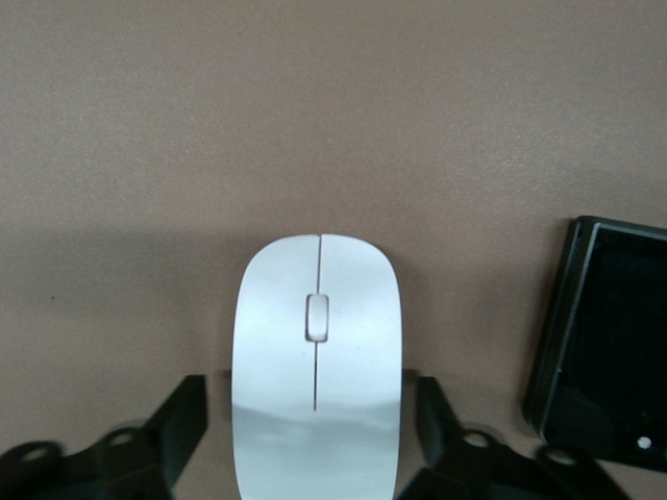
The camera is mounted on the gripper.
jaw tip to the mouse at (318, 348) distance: 47 mm.
